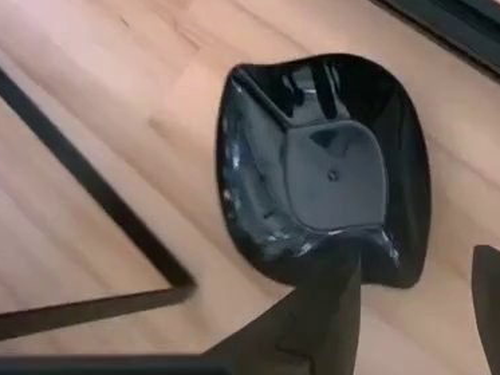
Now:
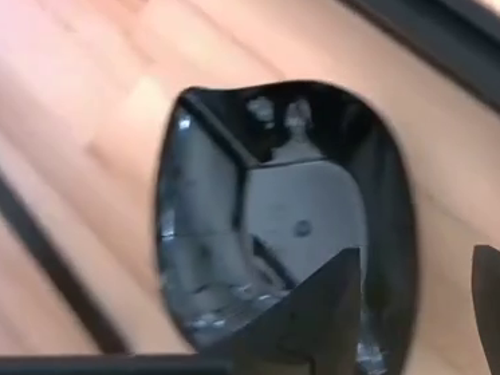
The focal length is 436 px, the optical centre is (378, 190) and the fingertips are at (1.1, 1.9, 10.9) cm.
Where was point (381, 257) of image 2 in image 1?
[400, 194]
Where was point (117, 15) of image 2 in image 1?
[165, 9]
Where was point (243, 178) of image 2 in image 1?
[284, 135]
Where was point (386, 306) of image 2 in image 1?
[405, 229]
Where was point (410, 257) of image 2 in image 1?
[425, 196]
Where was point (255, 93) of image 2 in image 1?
[291, 67]
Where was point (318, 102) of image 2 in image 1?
[345, 74]
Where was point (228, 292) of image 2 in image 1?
[287, 219]
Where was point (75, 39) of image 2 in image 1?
[130, 31]
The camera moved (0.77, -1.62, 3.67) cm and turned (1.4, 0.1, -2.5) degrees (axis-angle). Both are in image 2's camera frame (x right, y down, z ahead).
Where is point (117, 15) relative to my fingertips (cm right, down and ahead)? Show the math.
Match in image 1: (165, 9)
Lens distortion: small
Without the rotation = (165, 9) rotated by (-1.4, -0.1, 2.5) degrees = (174, 12)
Disparity in x = 174 − 117 = 57 px
Pixels from centre = 174 − 378 = -204 px
Depth = (focal length × move right − pixels from centre × move ahead) ÷ disparity = (436 × 0.77 − (-204) × 3.67) ÷ 57 = (335.72 − (-748.68)) ÷ 57 = 1084.4 ÷ 57 = 19.0 cm
Right of the camera = (x − centre x) × depth ÷ focal length = (117 − 378) × 19.0 ÷ 436 = -11.4 cm
Down from the camera = (y − centre y) × depth ÷ focal length = (15 − 190) × 19.0 ÷ 436 = -7.6 cm
Offset = (right, down, depth) − fingertips = (-11.4, -7.6, 19.0) − (1.1, 1.9, 10.9) = (-12.5, -9.5, 8.1) cm
Is that point where the fingertips would close? no
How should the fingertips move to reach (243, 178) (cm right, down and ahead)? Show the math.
Match in image 1: (284, 135)
Lens distortion: small
Without the rotation = (284, 135) rotated by (-1.4, -0.1, 2.5) degrees = (286, 142)
Disparity in x = 286 − 243 = 43 px
Pixels from centre = 286 − 378 = -92 px
Depth = (focal length × move right − pixels from centre × move ahead) ÷ disparity = (436 × 0.77 − (-92) × 3.67) ÷ 43 = (335.72 − (-337.64)) ÷ 43 = 673.36 ÷ 43 = 15.7 cm
Right of the camera = (x − centre x) × depth ÷ focal length = (243 − 378) × 15.7 ÷ 436 = -4.9 cm
Down from the camera = (y − centre y) × depth ÷ focal length = (178 − 190) × 15.7 ÷ 436 = -0.4 cm
Offset = (right, down, depth) − fingertips = (-4.9, -0.4, 15.7) − (1.1, 1.9, 10.9) = (-6.0, -2.3, 4.8) cm
Is that point where the fingertips would close? no
